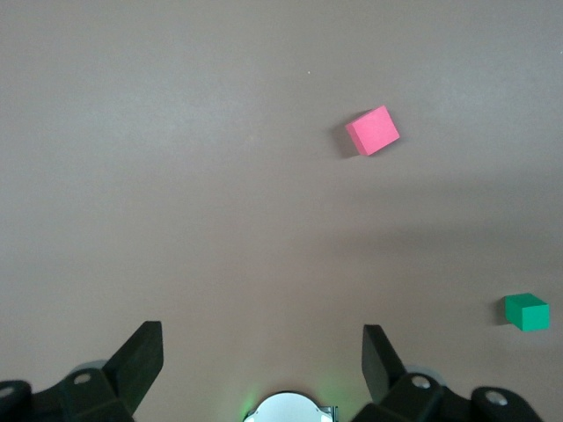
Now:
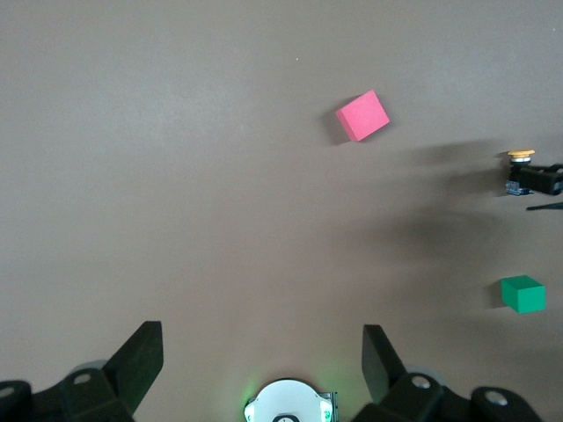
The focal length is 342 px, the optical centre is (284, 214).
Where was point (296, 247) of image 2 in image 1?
[302, 259]
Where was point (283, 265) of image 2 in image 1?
[288, 277]
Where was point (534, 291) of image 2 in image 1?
[538, 309]
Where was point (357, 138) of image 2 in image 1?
[367, 152]
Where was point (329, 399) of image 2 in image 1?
[329, 413]
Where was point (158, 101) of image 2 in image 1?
[169, 109]
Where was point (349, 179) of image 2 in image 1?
[357, 193]
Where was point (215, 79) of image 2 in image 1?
[227, 89]
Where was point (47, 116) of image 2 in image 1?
[56, 120]
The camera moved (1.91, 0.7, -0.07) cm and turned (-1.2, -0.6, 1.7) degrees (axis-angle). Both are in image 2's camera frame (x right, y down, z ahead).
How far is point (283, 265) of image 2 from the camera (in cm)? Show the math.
In image 1: (288, 277)
Lens distortion: small
Without the rotation = (288, 277) rotated by (1.2, 0.6, -1.7) degrees = (293, 269)
Disparity in x = 293 - 283 = 10 px
Pixels from centre = 293 - 284 = 9 px
Depth = (focal length * move right - pixels from centre * move ahead) / disparity = (342 * 1.91 - 9 * (-0.07)) / 10 = (653.22 - (-0.63)) / 10 = 653.85 / 10 = 65.4 cm
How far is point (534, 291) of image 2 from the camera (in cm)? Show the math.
In image 1: (538, 309)
Lens distortion: small
Without the rotation = (538, 309) rotated by (1.2, 0.6, -1.7) degrees = (545, 294)
Disparity in x = 545 - 534 = 11 px
Pixels from centre = 545 - 284 = 261 px
Depth = (focal length * move right - pixels from centre * move ahead) / disparity = (342 * 1.91 - 261 * (-0.07)) / 11 = (653.22 - (-18.27)) / 11 = 671.49 / 11 = 61.0 cm
